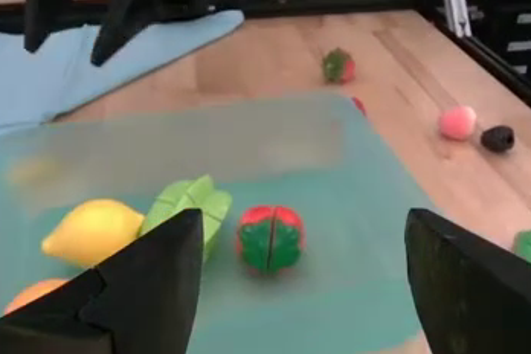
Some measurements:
[request] Using a heat-style depth colormap where near is light and far is dark, would the red toy strawberry near column 337, row 63 or the yellow lemon near column 96, row 231 be the darker patch? Pick the red toy strawberry near column 337, row 63 or the yellow lemon near column 96, row 231.
A: the yellow lemon
B: the red toy strawberry
[reply] B: the red toy strawberry
[request] Is it false or true that the red toy strawberry near column 337, row 63 lies on the side of the yellow lemon near column 96, row 231 opposite the right?
A: false
B: true
[reply] A: false
[request] Scanning this photo from top to bottom, which of the yellow lemon near column 96, row 231 or the red toy strawberry near column 337, row 63 do you reach last?
A: the yellow lemon
B: the red toy strawberry
[reply] A: the yellow lemon
[request] In Hebrew reading order, which of the red toy strawberry near column 337, row 63 or the yellow lemon near column 96, row 231 would be read first?
A: the red toy strawberry
B: the yellow lemon
[reply] A: the red toy strawberry
